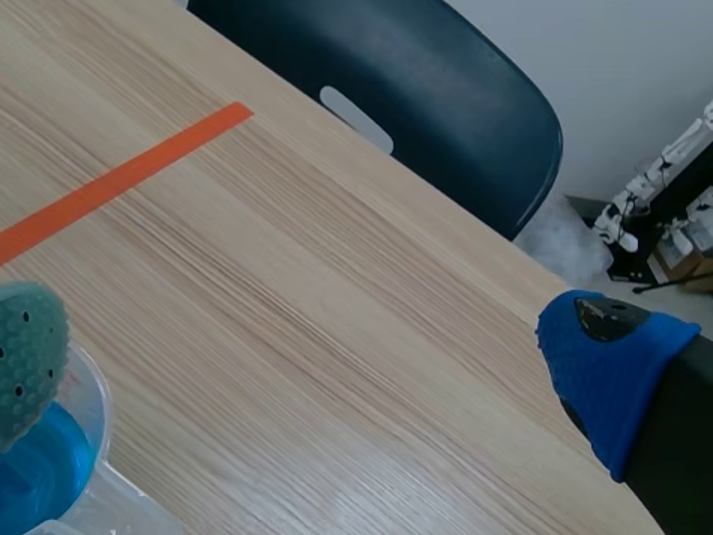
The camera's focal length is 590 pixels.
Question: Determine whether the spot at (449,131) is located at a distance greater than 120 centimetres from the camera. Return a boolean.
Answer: false

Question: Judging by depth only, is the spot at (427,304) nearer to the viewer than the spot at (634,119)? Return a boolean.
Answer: true

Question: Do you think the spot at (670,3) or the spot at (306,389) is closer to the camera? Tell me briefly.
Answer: The spot at (306,389), I think.

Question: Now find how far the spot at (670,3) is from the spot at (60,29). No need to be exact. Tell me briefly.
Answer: Best guess: 123 centimetres.

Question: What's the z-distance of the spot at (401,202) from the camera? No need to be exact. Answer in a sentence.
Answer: That's 49 centimetres.

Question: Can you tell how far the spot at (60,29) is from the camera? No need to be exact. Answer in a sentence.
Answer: Its depth is about 47 centimetres.

